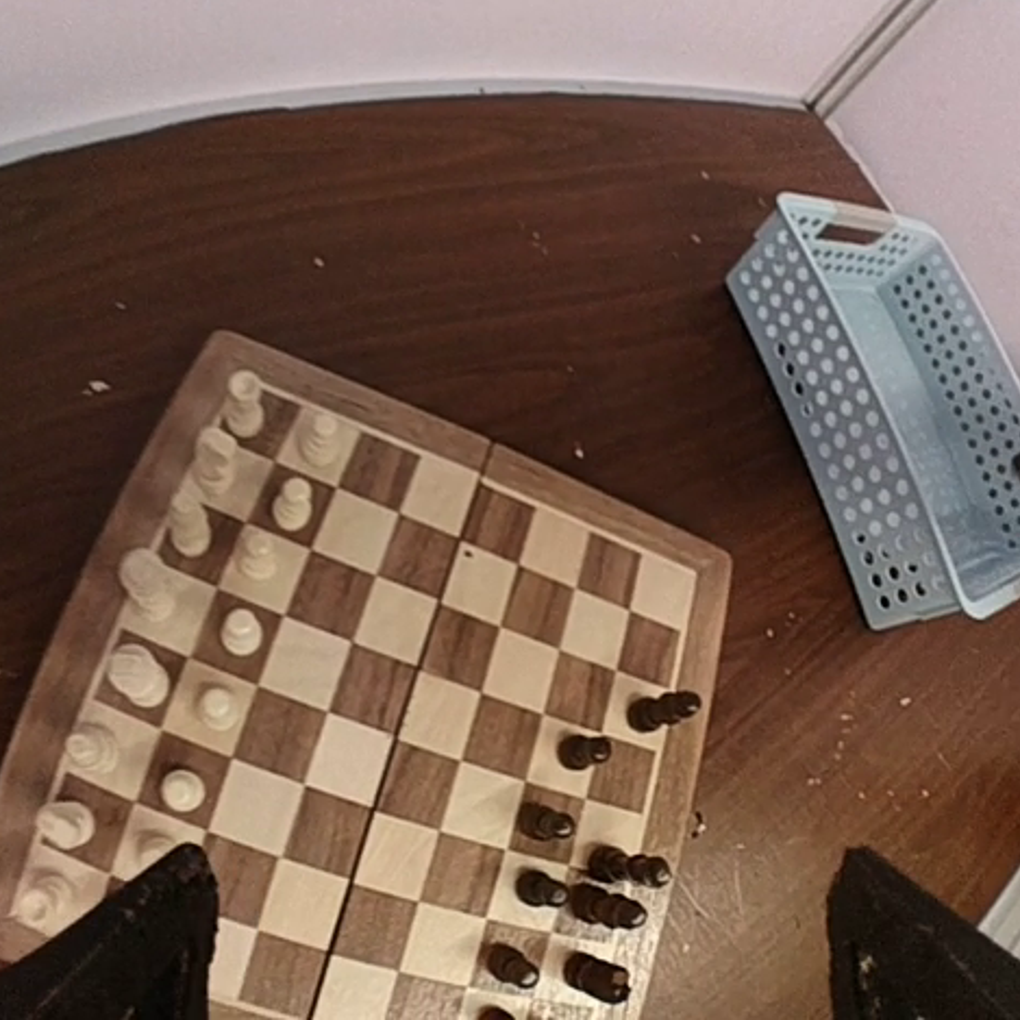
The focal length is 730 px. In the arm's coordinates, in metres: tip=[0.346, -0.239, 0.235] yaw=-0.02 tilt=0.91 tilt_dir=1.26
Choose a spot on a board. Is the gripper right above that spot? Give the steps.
Board: at (466, 607)
Spot straight below the gripper: (349, 851)
Offset right in the image ≈ 0.043 m
Offset up in the image ≈ 0.105 m
Image right, in the arm's axes = (cos(yaw), sin(yaw)) = (cos(-0.02), sin(-0.02)) = (1.000, -0.020)
Image up, in the arm's axes = (-sin(yaw), cos(yaw)) = (0.020, 1.000)
Move = offset right × image right + offset up × image up = 0.043 × (1.000, -0.020) + 0.105 × (0.020, 1.000) = (0.045, 0.104) m
New position = tip + move = (0.346, -0.239) + (0.045, 0.104) = (0.391, -0.135) m
Distance to move = √(0.045² + 0.104²) = 0.113 m
Lined up (within 0.02 m)? 0.113 ≥ 0.02, so no
